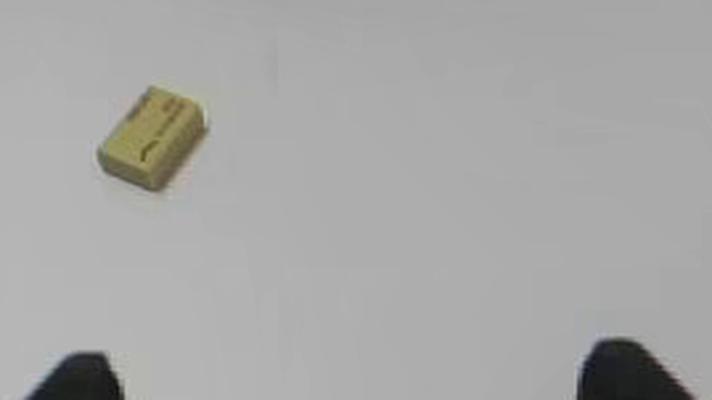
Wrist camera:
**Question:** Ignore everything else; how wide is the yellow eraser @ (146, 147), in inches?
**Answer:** The yellow eraser @ (146, 147): about 0.9 in.

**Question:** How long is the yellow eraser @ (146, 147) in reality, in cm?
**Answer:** Maybe 3.4 cm.

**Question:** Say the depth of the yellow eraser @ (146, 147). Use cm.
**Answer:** About 40.9 cm.

